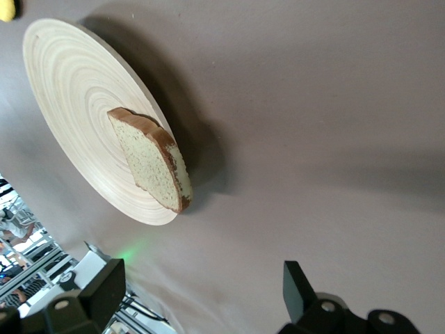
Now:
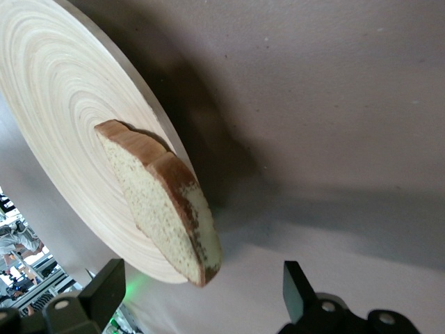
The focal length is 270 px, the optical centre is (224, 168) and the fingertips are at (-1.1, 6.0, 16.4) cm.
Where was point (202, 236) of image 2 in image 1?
[179, 175]
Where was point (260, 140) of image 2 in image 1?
[215, 121]
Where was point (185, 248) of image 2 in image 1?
[169, 185]
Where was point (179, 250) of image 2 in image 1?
[166, 189]
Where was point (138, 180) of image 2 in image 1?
[140, 145]
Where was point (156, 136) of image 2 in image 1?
[150, 117]
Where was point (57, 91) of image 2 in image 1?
[76, 86]
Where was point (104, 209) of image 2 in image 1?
[109, 176]
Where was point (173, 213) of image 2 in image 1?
[162, 162]
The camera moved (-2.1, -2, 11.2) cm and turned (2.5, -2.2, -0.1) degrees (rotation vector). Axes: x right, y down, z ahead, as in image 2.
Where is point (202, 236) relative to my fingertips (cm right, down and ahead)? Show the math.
Match in image 1: (179, 175)
Lens distortion: small
With the camera's turn undone = (179, 175) rotated by (-2.5, 2.2, 0.1) degrees = (189, 187)
Disparity in y = 187 - 236 = -49 px
Pixels from centre = 187 - 168 = 19 px
Depth = (focal length · move down - pixels from centre · move ahead) / disparity = (270 · (-2) - 19 · 11.2) / (-49) = (-540 - 212.8) / (-49) = -752.8 / (-49) = 15.4 cm
Right of the camera = (x - centre x) · depth / focal length = (202 - 224) · 15.4 / 270 = -1.3 cm
Down from the camera = (y - centre y) · depth / focal length = (236 - 168) · 15.4 / 270 = 3.9 cm
Offset = (right, down, depth) - fingertips = (-1.3, 3.9, 15.4) - (-1.1, 6.0, 16.4) = (-0.2, -2.1, -1.0) cm
Between the fingers? no
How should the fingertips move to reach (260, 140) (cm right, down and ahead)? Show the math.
Match in image 1: (215, 121)
Lens distortion: small
With the camera's turn undone = (215, 121) rotated by (-2.5, 2.2, 0.1) degrees = (225, 133)
Disparity in x = 225 - 260 = -35 px
Pixels from centre = 225 - 224 = 1 px
Depth = (focal length · move right - pixels from centre · move ahead) / disparity = (270 · (-2.1) - 1 · 11.2) / (-35) = (-567 - 11.2) / (-35) = -578.2 / (-35) = 16.5 cm
Right of the camera = (x - centre x) · depth / focal length = (260 - 224) · 16.5 / 270 = 2.2 cm
Down from the camera = (y - centre y) · depth / focal length = (140 - 168) · 16.5 / 270 = -1.7 cm
Offset = (right, down, depth) - fingertips = (2.2, -1.7, 16.5) - (-1.1, 6.0, 16.4) = (3.3, -7.7, 0.1) cm
Between the fingers? no
